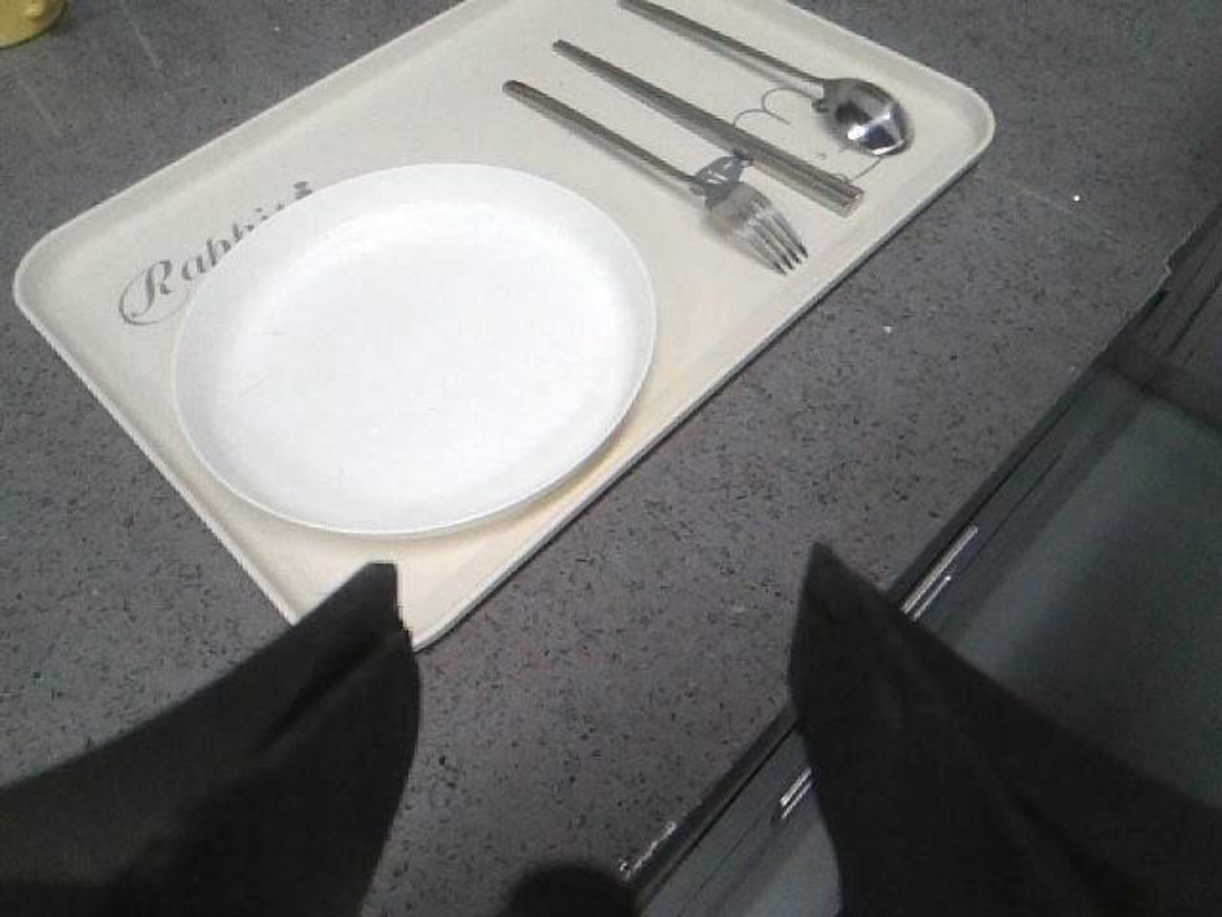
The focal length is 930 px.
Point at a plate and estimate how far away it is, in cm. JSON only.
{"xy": [422, 344], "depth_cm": 37.6}
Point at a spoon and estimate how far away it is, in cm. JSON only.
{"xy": [860, 106], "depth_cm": 43.8}
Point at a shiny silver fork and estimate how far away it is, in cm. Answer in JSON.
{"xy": [745, 214], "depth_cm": 39.5}
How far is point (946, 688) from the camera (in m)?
0.086
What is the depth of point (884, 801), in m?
0.092
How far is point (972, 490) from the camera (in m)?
0.332
